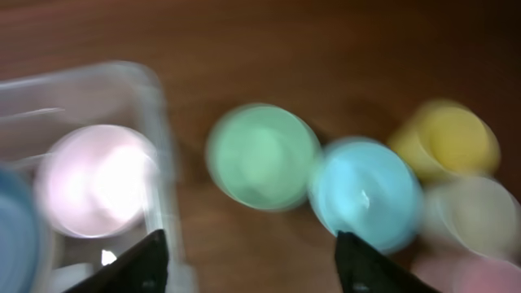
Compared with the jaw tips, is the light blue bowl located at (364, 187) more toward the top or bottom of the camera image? top
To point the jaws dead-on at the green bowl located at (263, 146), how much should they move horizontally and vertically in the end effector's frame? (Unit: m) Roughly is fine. right by 0.01 m, then down by 0.08 m
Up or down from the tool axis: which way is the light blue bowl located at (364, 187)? down
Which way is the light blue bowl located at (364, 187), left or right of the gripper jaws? right
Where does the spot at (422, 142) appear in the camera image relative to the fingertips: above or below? above
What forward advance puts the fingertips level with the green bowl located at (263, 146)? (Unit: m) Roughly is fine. ~0.24 m
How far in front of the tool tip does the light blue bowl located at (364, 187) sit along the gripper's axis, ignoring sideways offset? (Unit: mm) ~216 mm
